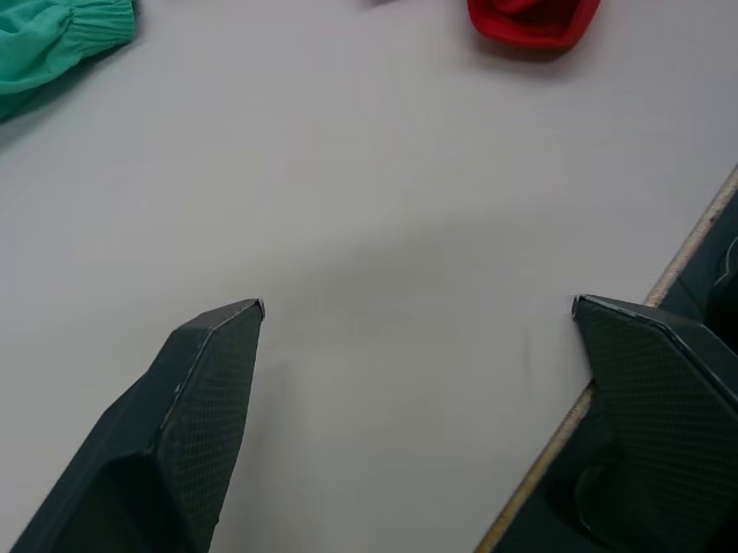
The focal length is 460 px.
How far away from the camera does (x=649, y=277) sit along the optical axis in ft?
0.34

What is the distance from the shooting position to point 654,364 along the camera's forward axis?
7.2cm

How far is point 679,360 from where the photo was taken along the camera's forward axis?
6.6cm

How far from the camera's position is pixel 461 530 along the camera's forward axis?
87mm

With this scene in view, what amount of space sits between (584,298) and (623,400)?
0.02m

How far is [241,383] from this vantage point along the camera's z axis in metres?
0.09

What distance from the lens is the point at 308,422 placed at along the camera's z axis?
0.332 ft

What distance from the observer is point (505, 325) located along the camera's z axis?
0.10 metres

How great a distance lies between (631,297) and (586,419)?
0.03 metres

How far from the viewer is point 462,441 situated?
0.312 feet

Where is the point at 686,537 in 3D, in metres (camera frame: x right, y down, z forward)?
(0.046, 0.037, 0.064)

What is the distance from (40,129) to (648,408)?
9.96 inches

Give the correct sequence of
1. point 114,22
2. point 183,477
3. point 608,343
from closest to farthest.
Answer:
point 183,477
point 608,343
point 114,22

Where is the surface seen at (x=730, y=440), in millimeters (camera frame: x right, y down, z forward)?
(47, 21, 58)

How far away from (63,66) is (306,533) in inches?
8.60

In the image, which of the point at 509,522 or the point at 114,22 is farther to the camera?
the point at 114,22

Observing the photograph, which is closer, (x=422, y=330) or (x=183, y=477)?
(x=183, y=477)

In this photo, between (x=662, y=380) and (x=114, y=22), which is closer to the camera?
(x=662, y=380)

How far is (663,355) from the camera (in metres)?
0.07

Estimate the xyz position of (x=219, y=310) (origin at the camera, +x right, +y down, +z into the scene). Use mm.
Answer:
(-29, 7, 90)

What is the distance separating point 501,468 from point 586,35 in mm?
132

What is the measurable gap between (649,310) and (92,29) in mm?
242

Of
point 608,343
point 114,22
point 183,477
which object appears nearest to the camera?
point 183,477
